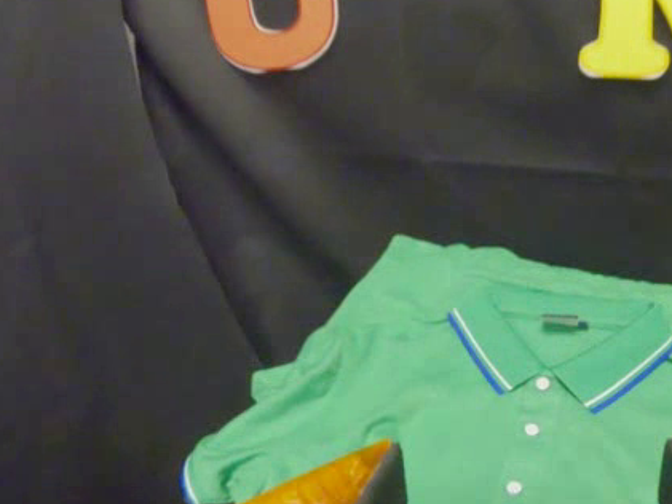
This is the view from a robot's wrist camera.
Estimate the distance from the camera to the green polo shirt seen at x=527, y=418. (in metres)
0.291
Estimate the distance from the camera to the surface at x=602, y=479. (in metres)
0.236
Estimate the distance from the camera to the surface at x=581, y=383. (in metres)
0.296
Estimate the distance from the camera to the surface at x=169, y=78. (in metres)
0.932
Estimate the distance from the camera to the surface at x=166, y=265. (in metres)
1.044
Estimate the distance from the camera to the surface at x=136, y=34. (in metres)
0.895
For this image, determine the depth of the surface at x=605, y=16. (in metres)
0.518
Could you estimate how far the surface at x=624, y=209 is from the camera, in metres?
0.673
